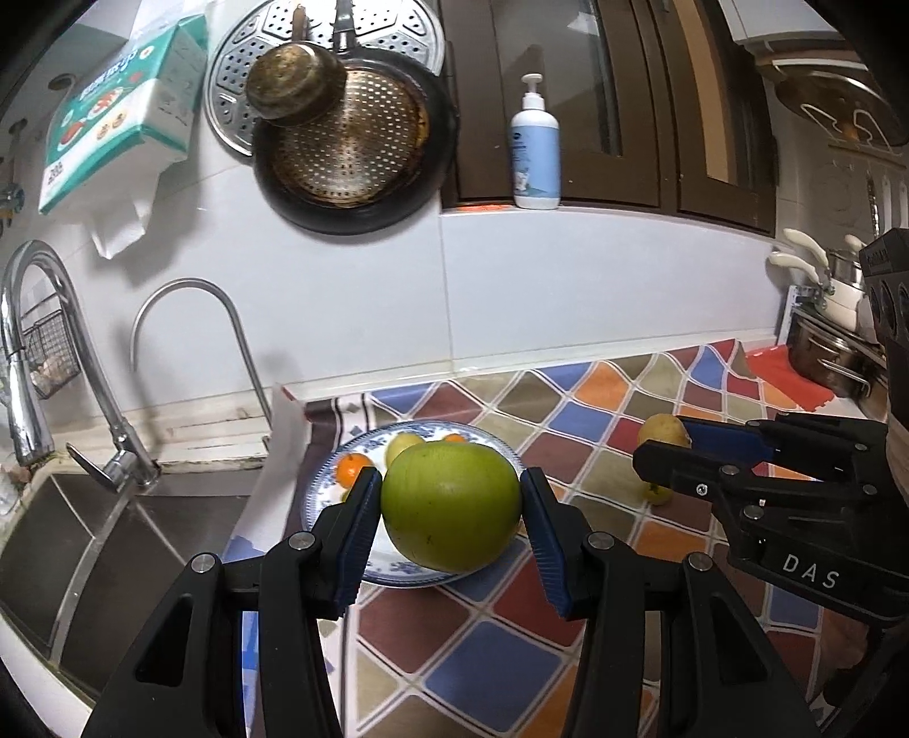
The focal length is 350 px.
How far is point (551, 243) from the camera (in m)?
0.399
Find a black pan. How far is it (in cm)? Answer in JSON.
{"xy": [351, 145], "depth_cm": 27.7}
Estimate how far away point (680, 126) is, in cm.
37.2
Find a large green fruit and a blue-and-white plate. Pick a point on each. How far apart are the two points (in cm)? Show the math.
Large green fruit: pixel (449, 498), depth ≈ 10.2 cm
Blue-and-white plate: pixel (392, 570), depth ≈ 24.8 cm
Difference across the image ≈ 12.1 cm
Depth difference = 24.8 − 10.2 = 14.6 cm
Distance = √(difference across the image² + depth difference²) = √(12.1² + 14.6²) = 19.0 cm
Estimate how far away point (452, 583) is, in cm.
24.5
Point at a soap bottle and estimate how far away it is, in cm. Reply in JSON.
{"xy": [534, 129], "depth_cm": 32.7}
